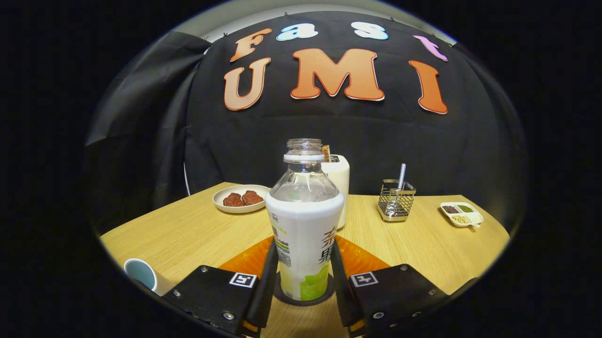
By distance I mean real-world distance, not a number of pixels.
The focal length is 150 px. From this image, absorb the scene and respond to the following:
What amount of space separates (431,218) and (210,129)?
0.96 metres

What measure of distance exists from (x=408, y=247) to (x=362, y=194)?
31.4 centimetres

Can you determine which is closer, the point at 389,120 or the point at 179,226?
the point at 179,226

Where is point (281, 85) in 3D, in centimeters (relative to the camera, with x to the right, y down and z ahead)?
(-9.1, -39.1, 48.6)

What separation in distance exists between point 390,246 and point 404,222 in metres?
0.10

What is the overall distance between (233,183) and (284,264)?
2.076 feet

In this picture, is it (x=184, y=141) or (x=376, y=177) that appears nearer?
(x=376, y=177)

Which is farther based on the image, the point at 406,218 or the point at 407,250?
the point at 406,218

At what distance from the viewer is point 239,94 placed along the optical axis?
21.63 inches

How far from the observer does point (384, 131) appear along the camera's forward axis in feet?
1.43

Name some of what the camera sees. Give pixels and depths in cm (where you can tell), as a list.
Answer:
- light wood-grain table (188, 234): 23.3 cm
- divided dish (462, 214)
- round dark coaster (305, 303)
- wire holder (396, 203)
- orange mat (357, 258): 9.5 cm
- juice bottle (304, 220): 8.7 cm

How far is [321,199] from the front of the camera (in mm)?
91

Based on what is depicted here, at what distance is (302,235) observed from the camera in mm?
91

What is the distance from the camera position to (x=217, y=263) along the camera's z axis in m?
0.18

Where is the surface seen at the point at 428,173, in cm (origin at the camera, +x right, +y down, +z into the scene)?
(44.4, -0.5, 42.5)

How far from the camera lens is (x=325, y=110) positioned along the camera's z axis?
1.536 feet

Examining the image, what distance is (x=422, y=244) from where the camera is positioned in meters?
0.20

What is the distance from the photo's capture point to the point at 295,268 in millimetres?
103
